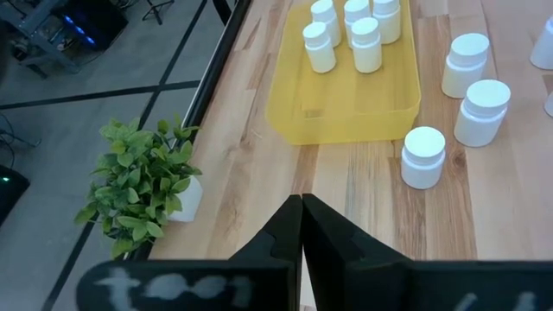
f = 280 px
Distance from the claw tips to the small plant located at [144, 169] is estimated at 0.269 meters.
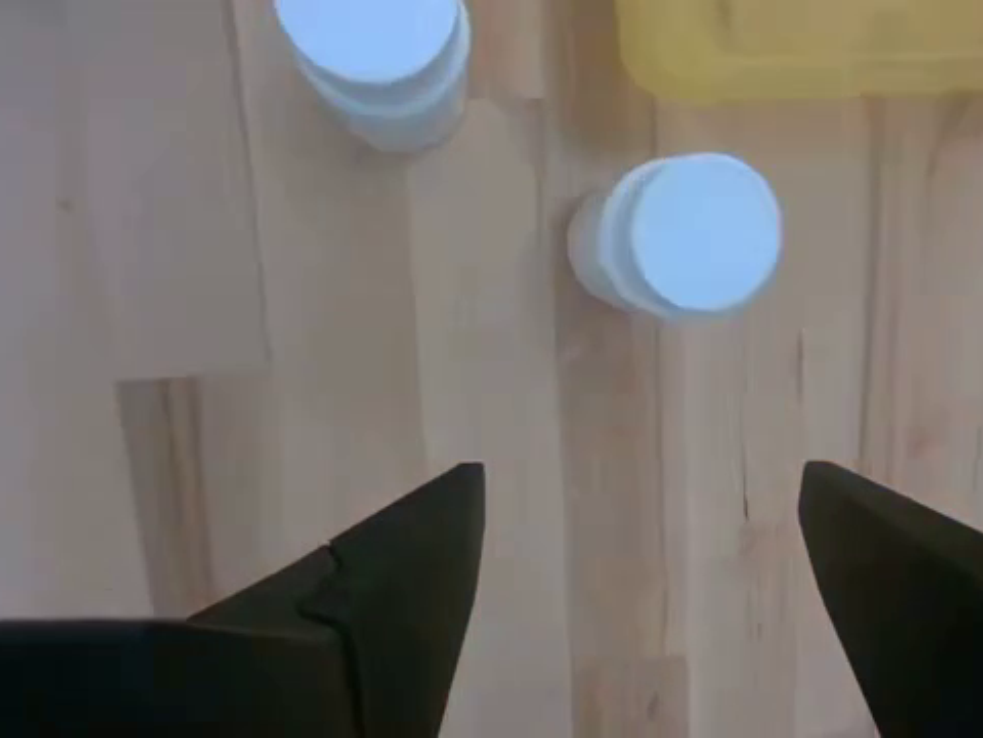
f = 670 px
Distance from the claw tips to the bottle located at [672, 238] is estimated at 0.061 meters.
